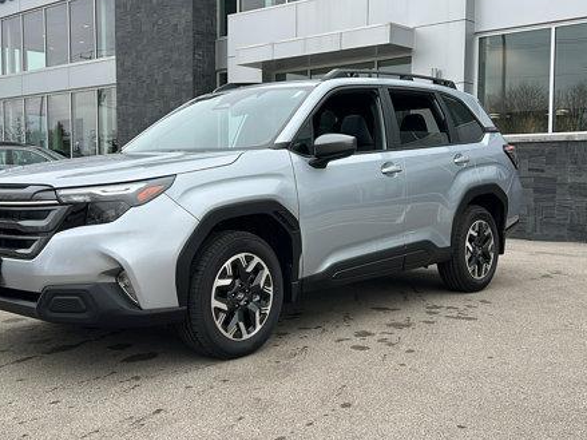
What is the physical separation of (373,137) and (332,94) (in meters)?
0.51

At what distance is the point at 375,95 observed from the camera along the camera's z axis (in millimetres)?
5446

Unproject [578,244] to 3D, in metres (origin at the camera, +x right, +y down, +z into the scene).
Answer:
(4.21, 0.36, 10.57)

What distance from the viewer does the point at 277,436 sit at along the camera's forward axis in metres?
3.21

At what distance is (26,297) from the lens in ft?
12.7

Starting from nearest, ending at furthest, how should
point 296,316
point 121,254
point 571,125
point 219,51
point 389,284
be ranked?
point 121,254, point 296,316, point 389,284, point 571,125, point 219,51

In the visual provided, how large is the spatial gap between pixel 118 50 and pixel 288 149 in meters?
16.0

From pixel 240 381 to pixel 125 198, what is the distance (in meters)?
1.21

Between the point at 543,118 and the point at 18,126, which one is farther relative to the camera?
the point at 18,126

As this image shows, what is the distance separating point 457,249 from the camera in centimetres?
604

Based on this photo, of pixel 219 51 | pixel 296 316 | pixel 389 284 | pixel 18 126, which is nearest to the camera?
pixel 296 316

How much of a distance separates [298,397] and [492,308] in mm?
2653

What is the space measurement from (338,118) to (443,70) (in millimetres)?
8420

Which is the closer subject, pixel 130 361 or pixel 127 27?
pixel 130 361

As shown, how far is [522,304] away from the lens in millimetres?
5974

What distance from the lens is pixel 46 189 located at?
377cm

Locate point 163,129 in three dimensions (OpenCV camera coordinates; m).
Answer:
(-1.04, -0.73, 5.51)

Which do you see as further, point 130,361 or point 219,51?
point 219,51

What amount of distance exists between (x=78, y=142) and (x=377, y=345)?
18.6 metres

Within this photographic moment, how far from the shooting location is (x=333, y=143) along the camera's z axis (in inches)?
179

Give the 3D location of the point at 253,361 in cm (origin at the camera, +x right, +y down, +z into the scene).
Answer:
(-25, 87, 427)

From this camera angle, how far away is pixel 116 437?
317 centimetres

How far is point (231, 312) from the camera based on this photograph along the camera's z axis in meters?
4.24
